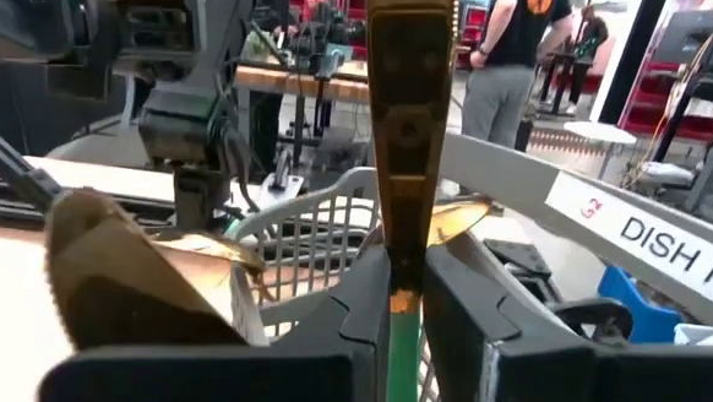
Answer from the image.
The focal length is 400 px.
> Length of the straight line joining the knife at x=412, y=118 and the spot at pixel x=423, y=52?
approximately 0.013 m
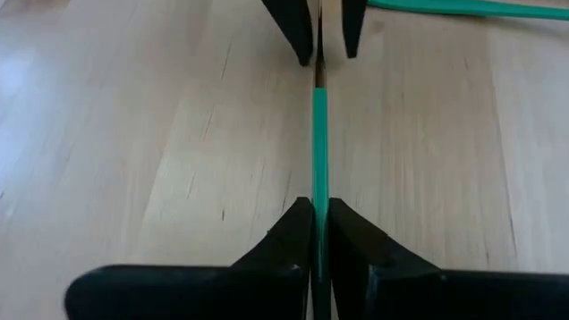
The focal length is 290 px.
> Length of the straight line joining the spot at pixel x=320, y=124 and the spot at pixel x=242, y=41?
approximately 0.067 m
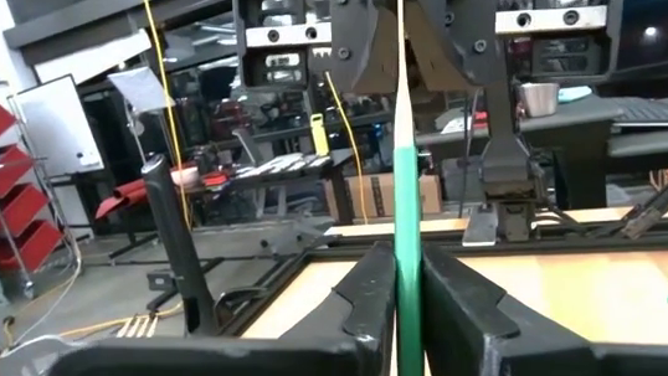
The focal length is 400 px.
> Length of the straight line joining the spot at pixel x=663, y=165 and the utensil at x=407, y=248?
approximately 0.961 m
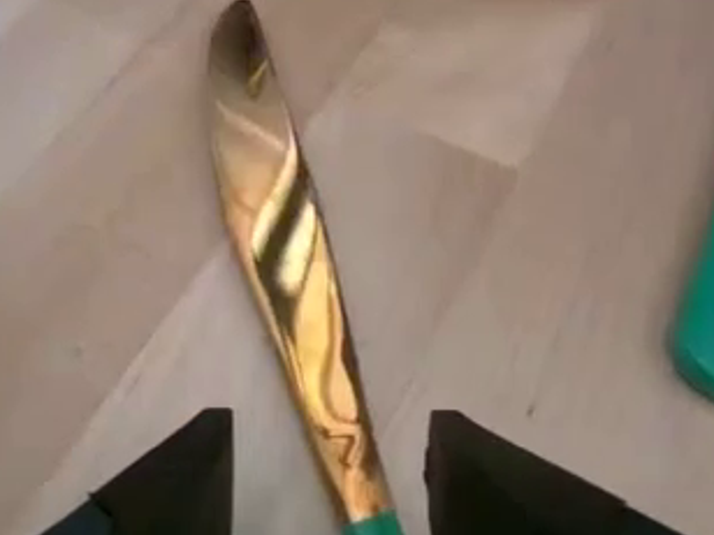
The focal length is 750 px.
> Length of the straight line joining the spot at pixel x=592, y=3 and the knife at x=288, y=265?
approximately 0.112 m
